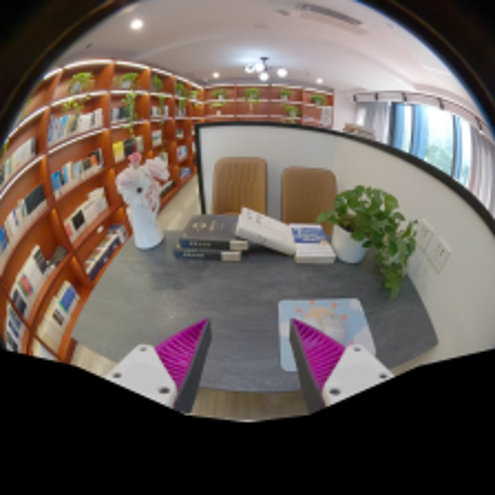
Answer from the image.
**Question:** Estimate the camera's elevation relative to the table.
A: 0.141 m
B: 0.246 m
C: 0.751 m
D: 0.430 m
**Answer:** D

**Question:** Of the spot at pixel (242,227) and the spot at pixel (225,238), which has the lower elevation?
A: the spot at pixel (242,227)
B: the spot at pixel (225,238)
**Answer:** B

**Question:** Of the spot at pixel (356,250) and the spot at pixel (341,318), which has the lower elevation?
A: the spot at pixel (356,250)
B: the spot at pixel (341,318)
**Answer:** B

